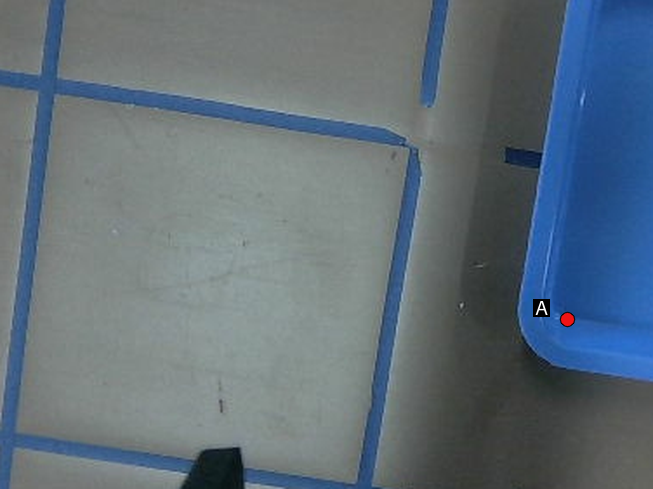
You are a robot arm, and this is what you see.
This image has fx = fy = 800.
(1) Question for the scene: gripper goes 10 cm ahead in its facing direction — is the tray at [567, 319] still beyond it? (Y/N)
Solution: Y
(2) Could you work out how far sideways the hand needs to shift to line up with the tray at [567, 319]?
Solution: 7.5 cm to the right
